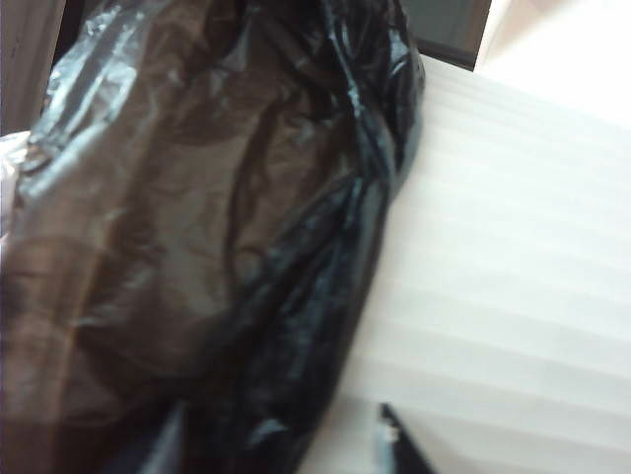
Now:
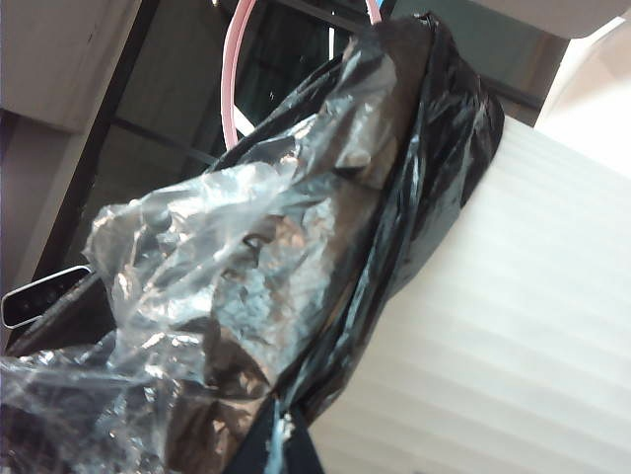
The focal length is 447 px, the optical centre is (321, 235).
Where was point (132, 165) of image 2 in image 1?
hidden
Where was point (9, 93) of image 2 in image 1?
out of view
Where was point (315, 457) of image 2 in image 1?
on the gripper
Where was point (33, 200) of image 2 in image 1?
out of view
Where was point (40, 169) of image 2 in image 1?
out of view
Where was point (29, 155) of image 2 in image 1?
out of view
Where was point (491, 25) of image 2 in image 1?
out of view
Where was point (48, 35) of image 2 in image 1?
out of view
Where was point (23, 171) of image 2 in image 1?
out of view
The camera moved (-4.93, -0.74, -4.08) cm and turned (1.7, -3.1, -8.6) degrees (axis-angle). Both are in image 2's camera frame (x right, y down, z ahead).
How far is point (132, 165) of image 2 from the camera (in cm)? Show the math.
In image 1: hidden, so can't triangulate
Depth by eye ≈ 311.3 cm
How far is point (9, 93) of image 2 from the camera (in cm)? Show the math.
In image 1: out of view, so can't triangulate
Depth by eye ≈ 217.5 cm
